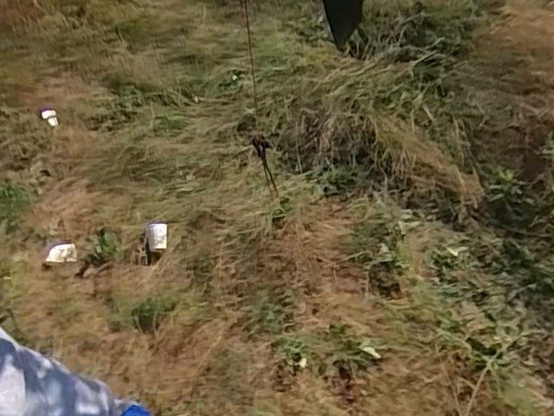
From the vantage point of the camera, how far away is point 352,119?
6.140 ft

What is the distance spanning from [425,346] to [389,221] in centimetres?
41.2

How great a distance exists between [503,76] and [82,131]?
63.90 inches

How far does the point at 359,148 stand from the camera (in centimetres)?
182.8

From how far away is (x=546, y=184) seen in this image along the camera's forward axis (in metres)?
1.571

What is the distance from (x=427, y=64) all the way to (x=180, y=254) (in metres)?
1.191

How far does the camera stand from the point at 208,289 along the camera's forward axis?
5.061 feet

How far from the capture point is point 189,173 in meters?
1.912

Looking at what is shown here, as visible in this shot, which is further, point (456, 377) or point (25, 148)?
point (25, 148)

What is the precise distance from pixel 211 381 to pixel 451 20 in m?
1.711

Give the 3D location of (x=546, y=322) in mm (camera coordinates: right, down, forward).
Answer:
(669, 283, 1335)

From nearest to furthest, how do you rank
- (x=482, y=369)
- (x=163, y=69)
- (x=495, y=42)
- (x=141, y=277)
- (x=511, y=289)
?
(x=482, y=369)
(x=511, y=289)
(x=141, y=277)
(x=495, y=42)
(x=163, y=69)

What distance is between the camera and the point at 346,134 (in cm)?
186.1

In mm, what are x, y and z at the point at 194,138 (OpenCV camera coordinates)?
(-311, -259, 2042)

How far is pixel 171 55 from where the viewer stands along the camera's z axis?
2.746 meters

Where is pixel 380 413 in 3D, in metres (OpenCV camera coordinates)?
(0.240, 0.475, 1.256)

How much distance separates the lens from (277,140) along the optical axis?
205.4 cm

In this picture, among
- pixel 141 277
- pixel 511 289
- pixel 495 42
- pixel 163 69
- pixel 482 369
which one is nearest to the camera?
pixel 482 369

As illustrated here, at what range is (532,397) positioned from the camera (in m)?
1.204

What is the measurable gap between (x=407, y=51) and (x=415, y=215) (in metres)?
0.811

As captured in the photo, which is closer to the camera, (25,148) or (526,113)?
(526,113)

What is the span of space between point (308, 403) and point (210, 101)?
1.422 meters

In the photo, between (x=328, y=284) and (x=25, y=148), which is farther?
(x=25, y=148)
